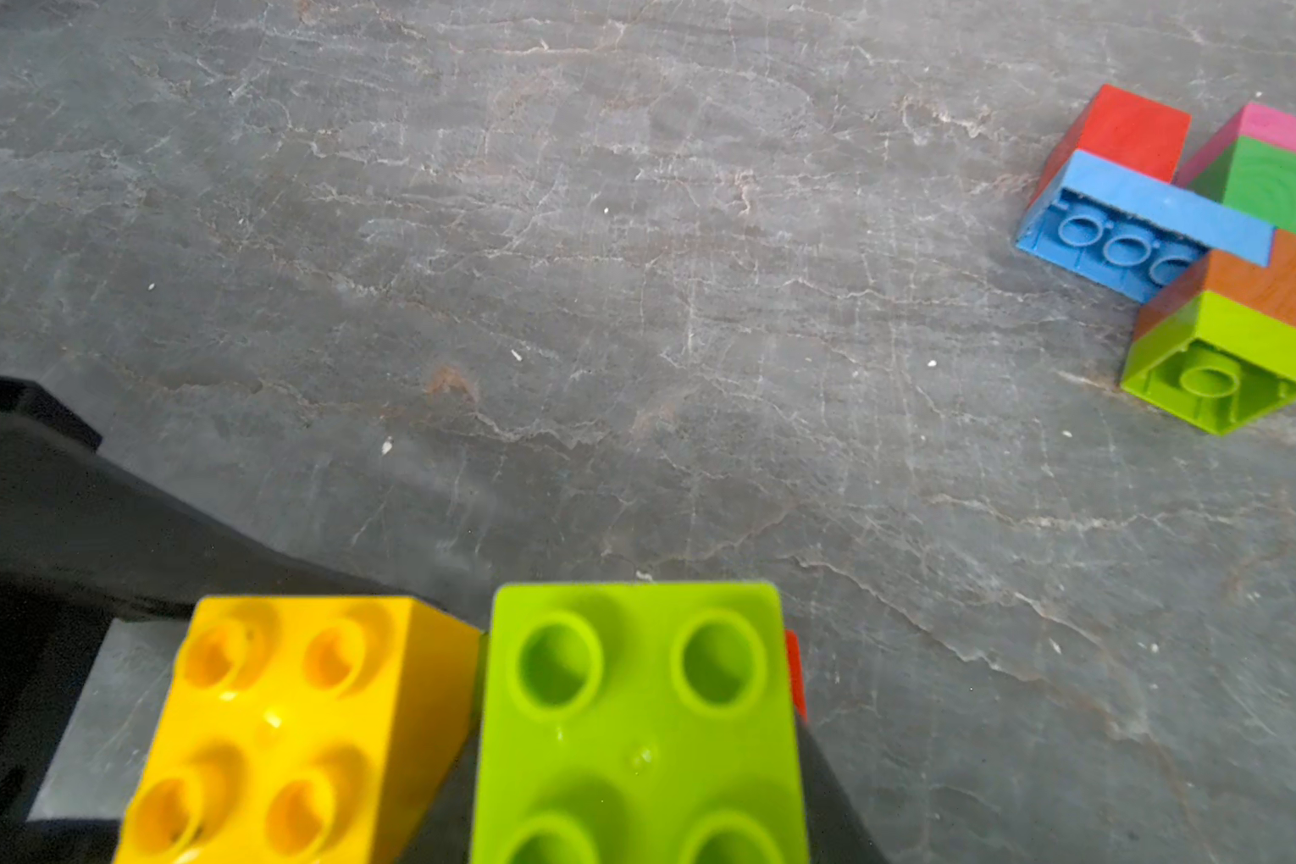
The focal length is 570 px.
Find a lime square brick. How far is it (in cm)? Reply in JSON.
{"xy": [637, 779], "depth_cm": 5.4}
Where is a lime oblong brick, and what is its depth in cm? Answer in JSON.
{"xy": [1219, 367], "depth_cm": 17.4}
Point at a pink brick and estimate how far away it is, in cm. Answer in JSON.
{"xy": [1264, 123], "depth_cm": 20.9}
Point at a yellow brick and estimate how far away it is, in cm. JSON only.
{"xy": [315, 719], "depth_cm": 7.4}
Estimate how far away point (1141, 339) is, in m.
0.20
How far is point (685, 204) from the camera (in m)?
0.24
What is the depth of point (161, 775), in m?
0.07
